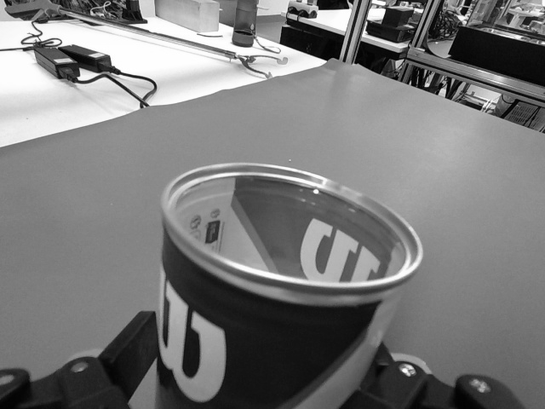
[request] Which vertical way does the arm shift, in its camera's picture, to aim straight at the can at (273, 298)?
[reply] up
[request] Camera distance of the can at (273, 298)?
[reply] approximately 4 inches
